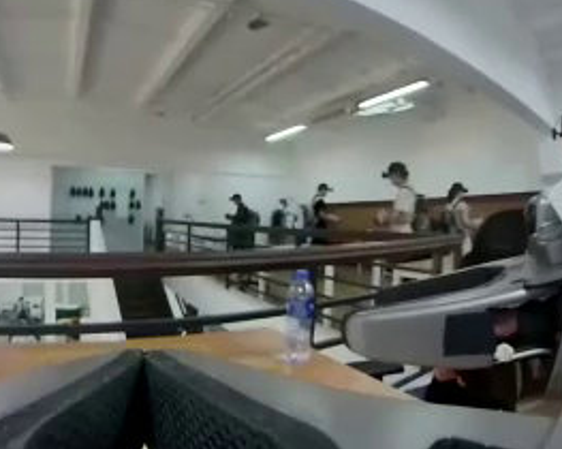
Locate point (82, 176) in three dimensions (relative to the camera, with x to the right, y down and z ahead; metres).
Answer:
(-3.728, -0.911, 5.312)

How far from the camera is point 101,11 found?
3101mm

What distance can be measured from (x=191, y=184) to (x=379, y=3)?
211.00 inches

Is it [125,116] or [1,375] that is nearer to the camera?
[1,375]

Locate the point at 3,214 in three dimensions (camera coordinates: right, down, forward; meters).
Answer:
(-4.884, -0.073, 4.316)

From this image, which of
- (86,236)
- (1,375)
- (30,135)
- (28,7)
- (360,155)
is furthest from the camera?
(360,155)

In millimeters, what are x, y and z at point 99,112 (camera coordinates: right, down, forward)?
(-3296, -2169, 5178)

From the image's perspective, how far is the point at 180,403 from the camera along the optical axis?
0.090 m

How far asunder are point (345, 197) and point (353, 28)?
4975 millimetres

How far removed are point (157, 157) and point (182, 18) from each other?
9.693ft

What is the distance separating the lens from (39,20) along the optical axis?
2.821 m

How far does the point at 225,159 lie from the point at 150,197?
176.6cm

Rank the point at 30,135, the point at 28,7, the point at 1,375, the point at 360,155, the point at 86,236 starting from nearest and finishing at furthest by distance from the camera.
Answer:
the point at 1,375
the point at 28,7
the point at 30,135
the point at 86,236
the point at 360,155

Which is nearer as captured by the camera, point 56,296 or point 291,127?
point 56,296

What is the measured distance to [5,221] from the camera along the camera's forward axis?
4.326 metres

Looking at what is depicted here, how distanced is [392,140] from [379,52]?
5.974ft

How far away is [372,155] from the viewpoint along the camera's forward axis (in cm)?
631.8

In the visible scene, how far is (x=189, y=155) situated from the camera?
20.727ft

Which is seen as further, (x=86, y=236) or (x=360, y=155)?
(x=360, y=155)

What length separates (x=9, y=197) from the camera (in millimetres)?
4381

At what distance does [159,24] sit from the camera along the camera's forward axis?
3.682m

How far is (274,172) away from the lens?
7070mm

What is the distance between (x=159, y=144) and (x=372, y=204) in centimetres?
421.4
